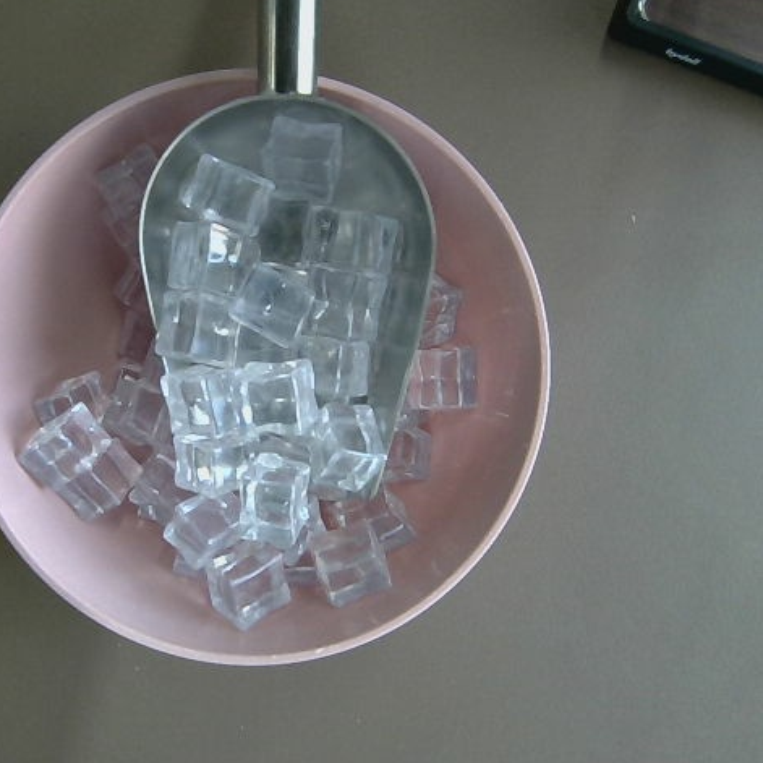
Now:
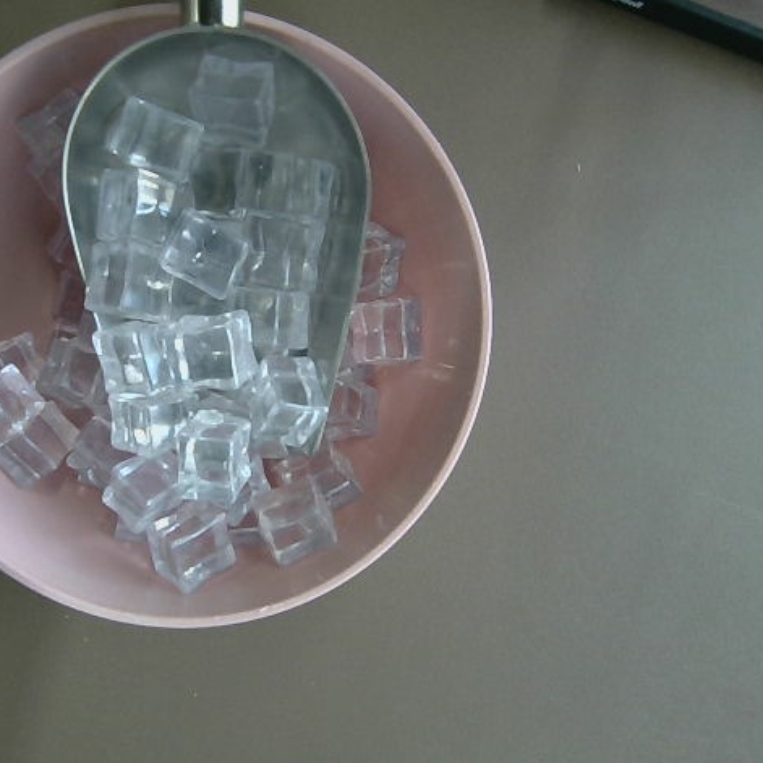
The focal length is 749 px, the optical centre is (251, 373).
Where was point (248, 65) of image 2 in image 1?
[318, 127]
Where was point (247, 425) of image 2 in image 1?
[306, 469]
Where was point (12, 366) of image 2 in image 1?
[81, 405]
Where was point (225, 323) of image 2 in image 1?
[291, 372]
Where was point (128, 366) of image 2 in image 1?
[194, 409]
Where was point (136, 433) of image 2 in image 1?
[199, 473]
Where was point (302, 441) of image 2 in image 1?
[359, 486]
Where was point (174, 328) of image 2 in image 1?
[239, 374]
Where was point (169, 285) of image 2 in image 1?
[235, 332]
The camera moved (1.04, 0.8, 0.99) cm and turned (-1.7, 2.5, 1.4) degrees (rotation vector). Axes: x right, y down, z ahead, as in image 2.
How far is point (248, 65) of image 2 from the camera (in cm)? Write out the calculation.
Same point in image 1: (318, 127)
Lens distortion: small
With the camera's turn undone = (318, 127) rotated by (1.7, -2.5, -1.4) degrees = (279, 102)
Disparity in y = 102 − 65 = 37 px
Pixels from centre = 102 − 373 = -271 px
Depth = (focal length × move down − pixels from centre × move ahead) / disparity = (749 × 0.8 − (-271) × 0.99) / 37 = (599.2 − (-268.29)) / 37 = 867.49 / 37 = 23.4 cm
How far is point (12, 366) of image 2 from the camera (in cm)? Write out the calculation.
Same point in image 1: (81, 405)
Lens distortion: small
With the camera's turn undone = (81, 405) rotated by (1.7, -2.5, -1.4) degrees = (47, 388)
Disparity in x = 47 − 12 = 35 px
Pixels from centre = 47 − 251 = -204 px
Depth = (focal length × move right − pixels from centre × move ahead) / disparity = (749 × 1.04 − (-204) × 0.99) / 35 = (778.96 − (-201.96)) / 35 = 980.92 / 35 = 28.0 cm
